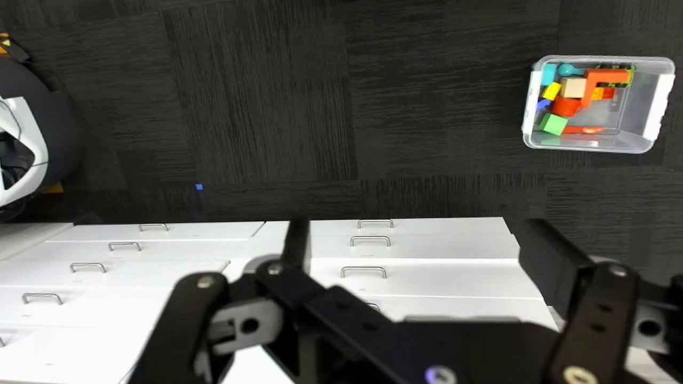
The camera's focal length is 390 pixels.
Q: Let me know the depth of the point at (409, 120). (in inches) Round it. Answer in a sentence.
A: The distance from the camera to the point at (409, 120) is 51 inches.
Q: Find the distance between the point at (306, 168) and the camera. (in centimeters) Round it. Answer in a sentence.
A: Looking through the camera, the point at (306, 168) is about 142 centimeters away.
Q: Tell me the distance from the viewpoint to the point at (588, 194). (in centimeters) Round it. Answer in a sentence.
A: The range from the camera to the point at (588, 194) is 127 centimeters.
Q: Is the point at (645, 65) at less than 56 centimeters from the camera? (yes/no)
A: No.
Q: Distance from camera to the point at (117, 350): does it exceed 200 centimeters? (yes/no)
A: No.
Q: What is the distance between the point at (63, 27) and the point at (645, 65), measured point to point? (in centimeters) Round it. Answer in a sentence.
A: distance from the point at (63, 27) to the point at (645, 65) is roughly 184 centimeters
